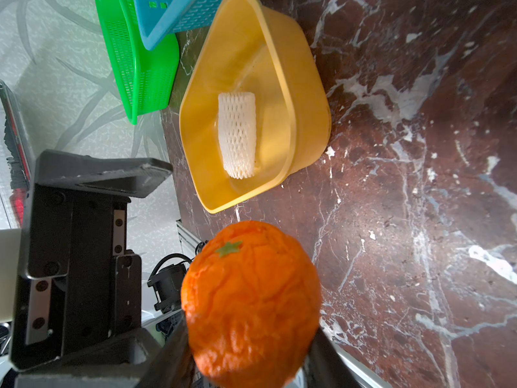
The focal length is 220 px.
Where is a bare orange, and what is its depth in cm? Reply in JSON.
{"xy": [249, 302], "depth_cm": 6.8}
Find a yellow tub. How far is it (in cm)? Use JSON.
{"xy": [309, 100], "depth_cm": 17.5}
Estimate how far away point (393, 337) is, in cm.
20.4
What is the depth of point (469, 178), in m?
0.139
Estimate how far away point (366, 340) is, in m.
0.230
